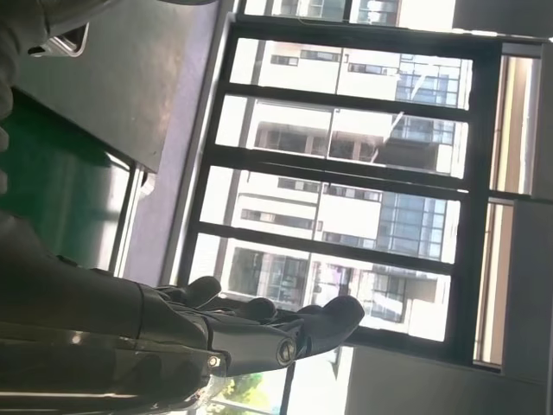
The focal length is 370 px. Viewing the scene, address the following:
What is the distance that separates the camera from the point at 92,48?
1.626 feet

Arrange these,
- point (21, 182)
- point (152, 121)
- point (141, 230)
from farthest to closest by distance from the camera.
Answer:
point (141, 230) → point (152, 121) → point (21, 182)

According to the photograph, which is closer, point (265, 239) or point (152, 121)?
point (152, 121)

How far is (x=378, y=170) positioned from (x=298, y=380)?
150.0 centimetres

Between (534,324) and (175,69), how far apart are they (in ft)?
7.818

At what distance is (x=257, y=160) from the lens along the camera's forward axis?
2772mm

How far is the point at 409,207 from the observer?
2565 mm

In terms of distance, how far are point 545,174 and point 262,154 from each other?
6.052 feet

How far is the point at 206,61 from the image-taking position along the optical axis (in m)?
2.707

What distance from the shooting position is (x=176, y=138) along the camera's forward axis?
7.881 feet

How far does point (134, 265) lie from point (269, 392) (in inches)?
45.93

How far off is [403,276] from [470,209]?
615mm

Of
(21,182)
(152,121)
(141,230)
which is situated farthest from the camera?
(141,230)

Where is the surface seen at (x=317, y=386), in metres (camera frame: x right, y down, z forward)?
(0.255, 1.118, 2.316)

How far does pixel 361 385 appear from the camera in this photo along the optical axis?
225.7 cm

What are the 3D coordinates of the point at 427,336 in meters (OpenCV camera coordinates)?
(0.948, 0.815, 2.362)

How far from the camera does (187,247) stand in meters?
2.712

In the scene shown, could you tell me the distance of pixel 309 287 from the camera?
256.2 cm

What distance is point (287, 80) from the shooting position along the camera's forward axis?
286.2 centimetres

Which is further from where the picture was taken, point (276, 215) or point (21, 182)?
point (276, 215)

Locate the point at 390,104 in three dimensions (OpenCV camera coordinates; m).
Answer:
(0.821, -0.743, 2.718)

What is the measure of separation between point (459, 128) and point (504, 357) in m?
1.483

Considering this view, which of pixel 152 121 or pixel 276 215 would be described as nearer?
pixel 152 121
